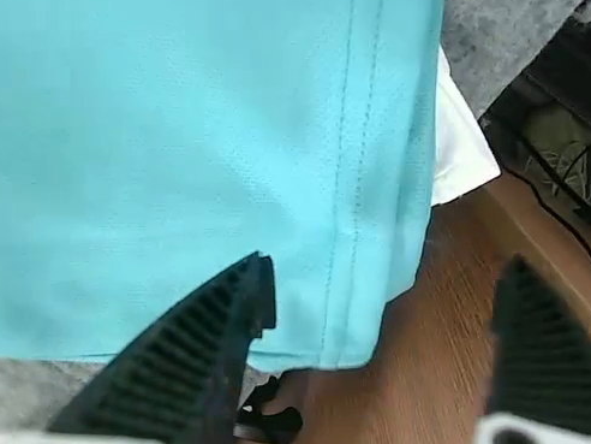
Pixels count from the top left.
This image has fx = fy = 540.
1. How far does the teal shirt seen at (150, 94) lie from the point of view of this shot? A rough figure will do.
6 in.
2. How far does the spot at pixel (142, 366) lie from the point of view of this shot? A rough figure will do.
4 in.
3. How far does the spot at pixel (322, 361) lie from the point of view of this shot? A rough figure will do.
7 in.
